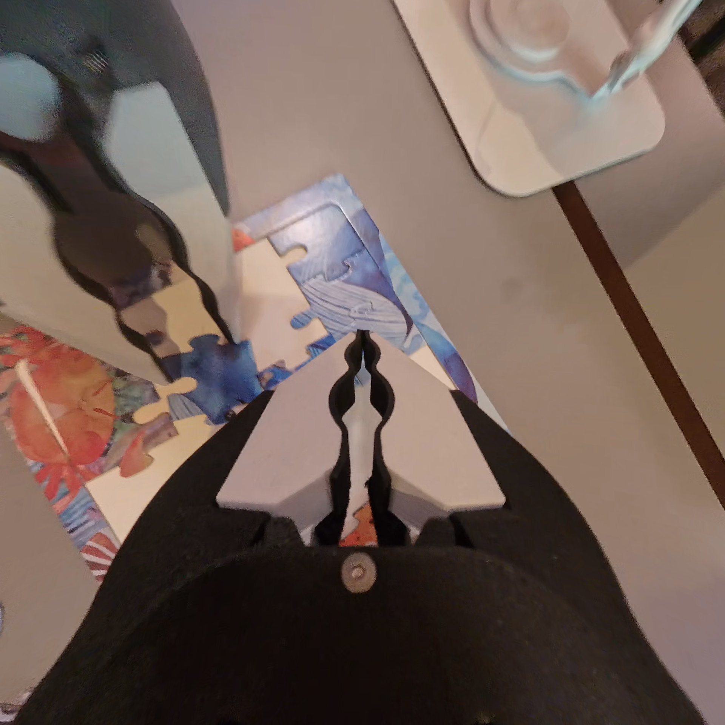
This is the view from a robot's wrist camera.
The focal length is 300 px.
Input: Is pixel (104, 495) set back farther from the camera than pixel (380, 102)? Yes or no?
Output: no
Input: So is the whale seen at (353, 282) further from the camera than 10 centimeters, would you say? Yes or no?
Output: yes
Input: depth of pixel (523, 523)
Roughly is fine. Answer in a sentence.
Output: The depth is 6 centimeters.
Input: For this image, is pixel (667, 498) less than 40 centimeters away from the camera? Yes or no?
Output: yes
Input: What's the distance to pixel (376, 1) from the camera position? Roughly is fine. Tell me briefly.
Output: Looks like 21 centimeters.
